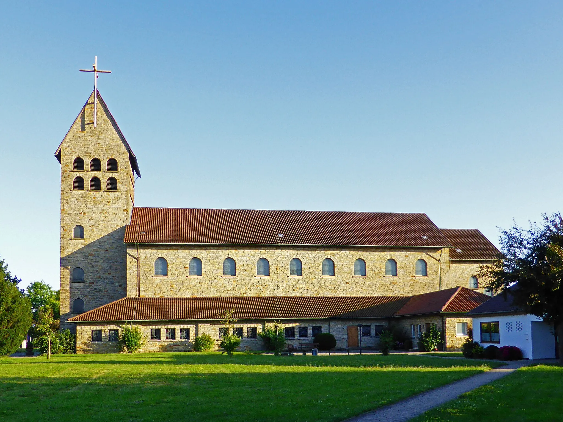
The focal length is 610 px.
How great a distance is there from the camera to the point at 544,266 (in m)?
26.8

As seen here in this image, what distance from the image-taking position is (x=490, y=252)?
5775cm

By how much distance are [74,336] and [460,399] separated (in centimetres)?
3665

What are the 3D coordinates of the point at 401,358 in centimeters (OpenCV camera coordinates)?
(679, 839, 3481)

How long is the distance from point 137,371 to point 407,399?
1406cm

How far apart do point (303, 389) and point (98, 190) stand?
36024 mm

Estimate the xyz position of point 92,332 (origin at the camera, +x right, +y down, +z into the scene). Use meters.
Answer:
(-14.04, 9.04, 45.56)

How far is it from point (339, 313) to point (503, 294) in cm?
2049

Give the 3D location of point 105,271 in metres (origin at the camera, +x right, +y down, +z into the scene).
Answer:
(-14.32, 4.94, 49.97)

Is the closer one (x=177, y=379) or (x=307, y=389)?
(x=307, y=389)

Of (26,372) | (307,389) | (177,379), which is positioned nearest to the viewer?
(307,389)

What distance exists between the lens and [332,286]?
171 feet

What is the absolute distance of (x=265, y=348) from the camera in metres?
46.8

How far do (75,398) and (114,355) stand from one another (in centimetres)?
2441

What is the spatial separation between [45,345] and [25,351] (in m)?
13.6

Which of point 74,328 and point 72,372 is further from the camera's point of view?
point 74,328

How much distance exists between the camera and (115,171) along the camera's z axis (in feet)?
170

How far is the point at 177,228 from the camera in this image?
51938 millimetres

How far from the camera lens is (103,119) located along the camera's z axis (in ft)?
170

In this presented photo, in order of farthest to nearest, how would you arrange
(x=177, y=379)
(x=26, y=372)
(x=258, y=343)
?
1. (x=258, y=343)
2. (x=26, y=372)
3. (x=177, y=379)

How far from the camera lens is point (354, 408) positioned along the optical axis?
15875mm

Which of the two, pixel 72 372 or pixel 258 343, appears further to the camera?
pixel 258 343

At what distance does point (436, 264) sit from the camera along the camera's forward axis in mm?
54125
